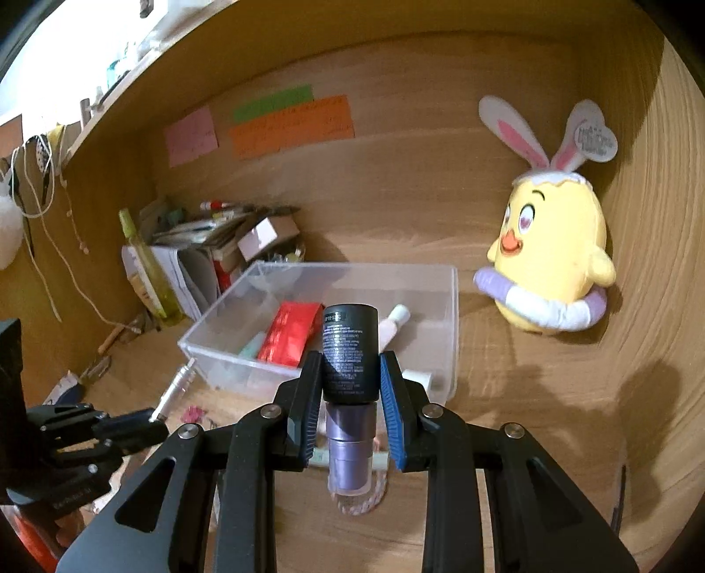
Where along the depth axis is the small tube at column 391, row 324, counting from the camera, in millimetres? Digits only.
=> 297
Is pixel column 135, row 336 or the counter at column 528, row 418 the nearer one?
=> counter at column 528, row 418
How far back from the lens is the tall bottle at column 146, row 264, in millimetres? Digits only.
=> 349
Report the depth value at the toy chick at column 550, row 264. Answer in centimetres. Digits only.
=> 19.6
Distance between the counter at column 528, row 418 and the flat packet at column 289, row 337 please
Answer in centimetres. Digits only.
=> 26.9
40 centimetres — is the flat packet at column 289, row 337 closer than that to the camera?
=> Yes.
